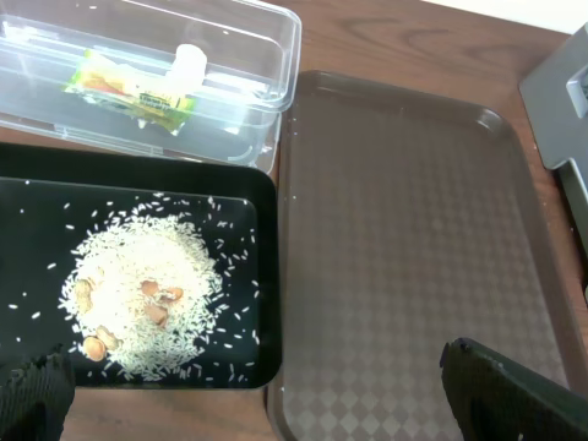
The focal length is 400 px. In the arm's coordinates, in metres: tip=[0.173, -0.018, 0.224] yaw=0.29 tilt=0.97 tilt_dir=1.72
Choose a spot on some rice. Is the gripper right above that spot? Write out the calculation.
Rice: at (145, 260)
Where the gripper would land: (188, 411)
Error right in the picture ~ -0.047 m
Error up in the picture ~ 0.114 m
Picture right, in the arm's axes = (cos(yaw), sin(yaw)) = (cos(0.29), sin(0.29)) = (0.958, 0.286)
Picture up, in the arm's axes = (-sin(yaw), cos(yaw)) = (-0.286, 0.958)
Move = error right * picture right + error up * picture up = -0.047 * (0.958, 0.286) + 0.114 * (-0.286, 0.958) = (-0.078, 0.096) m
Target = tip + move = (0.173, -0.018) + (-0.078, 0.096) = (0.095, 0.078) m
Distance to move = sqrt((-0.078)**2 + 0.096**2) = 0.124 m
Lined up (within 0.02 m)? 0.124 >= 0.02, so no
